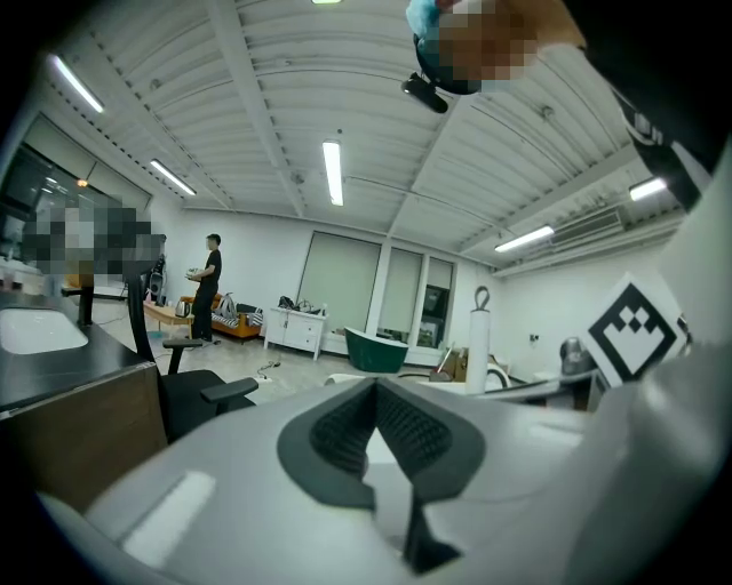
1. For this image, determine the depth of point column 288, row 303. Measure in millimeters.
2786 mm.
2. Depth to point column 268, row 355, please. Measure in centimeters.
233.5 cm.
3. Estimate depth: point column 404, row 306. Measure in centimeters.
357.5 cm.
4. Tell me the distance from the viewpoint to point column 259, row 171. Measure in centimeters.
210.5 cm.
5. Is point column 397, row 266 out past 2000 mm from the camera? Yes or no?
Yes.
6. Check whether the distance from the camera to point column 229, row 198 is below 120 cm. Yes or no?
No.
